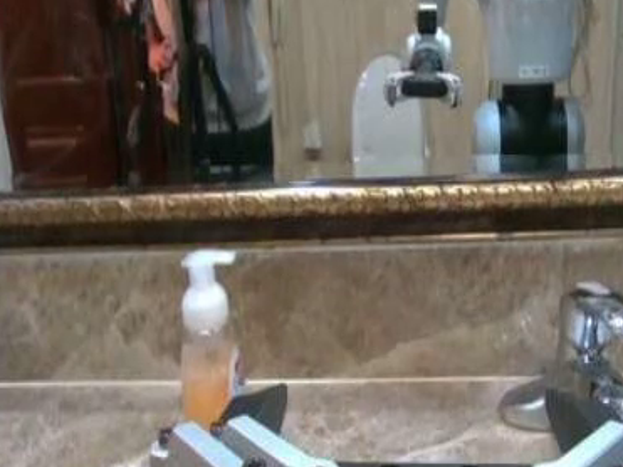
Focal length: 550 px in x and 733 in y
1. More than 100 cm between the camera and the spot at (175, 405)? Answer yes or no.
no
2. Tell me: the spot at (316, 74) or the spot at (24, 362), which is nearer the camera?
the spot at (24, 362)
3. Is the spot at (73, 79) nearer the camera than the spot at (605, 197) is? Answer yes or no.
no
4. At what distance from the camera does the spot at (518, 202) appear?
about 47.1 cm
5. Quick one: depth of the spot at (486, 439)?
about 44.6 cm
6. Could you work out the distance between the spot at (486, 439) and the spot at (24, 362)?
about 47.3 cm
7. Please determine how far apart the spot at (316, 74) and the spot at (73, 79) are.
about 111.1 cm
